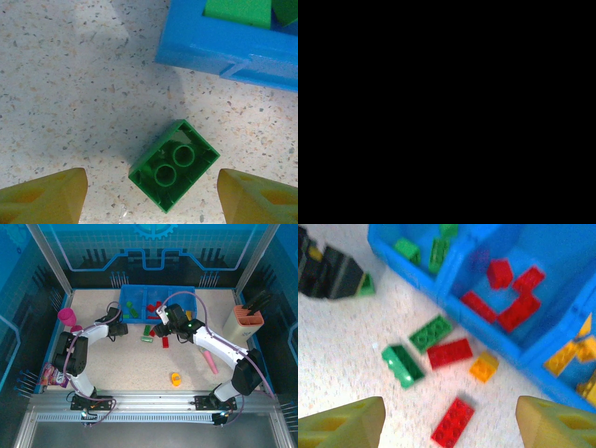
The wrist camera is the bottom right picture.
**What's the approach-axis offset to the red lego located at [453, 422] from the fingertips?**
Looks like 0.099 m.

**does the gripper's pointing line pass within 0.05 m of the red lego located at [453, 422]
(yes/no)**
No.

